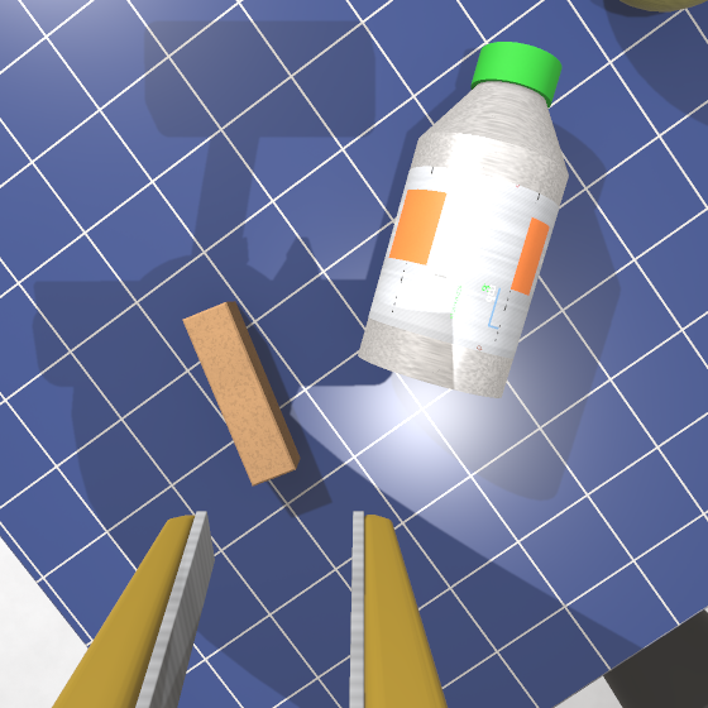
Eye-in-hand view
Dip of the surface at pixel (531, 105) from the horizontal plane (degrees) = 38
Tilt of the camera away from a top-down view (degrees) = 5
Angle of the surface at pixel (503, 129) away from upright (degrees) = 57
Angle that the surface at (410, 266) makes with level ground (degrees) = 44
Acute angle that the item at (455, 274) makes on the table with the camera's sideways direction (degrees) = 74
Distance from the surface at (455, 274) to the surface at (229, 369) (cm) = 9.8
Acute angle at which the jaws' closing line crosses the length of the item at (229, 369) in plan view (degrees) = 69
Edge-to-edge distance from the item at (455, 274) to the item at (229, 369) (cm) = 4.1
